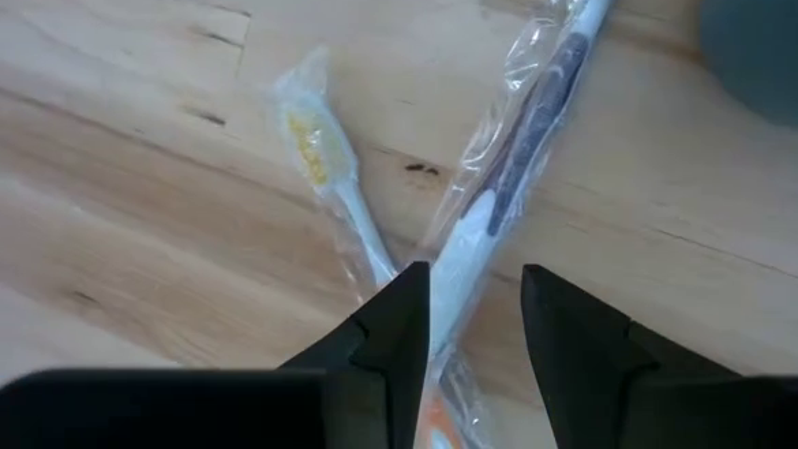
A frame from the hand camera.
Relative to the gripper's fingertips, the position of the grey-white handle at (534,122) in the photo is higher.
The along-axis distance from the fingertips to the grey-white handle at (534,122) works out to 3.7 centimetres.
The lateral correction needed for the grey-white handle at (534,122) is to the right.
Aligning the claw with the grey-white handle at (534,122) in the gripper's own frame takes 1.8 centimetres right and 3.2 centimetres up.
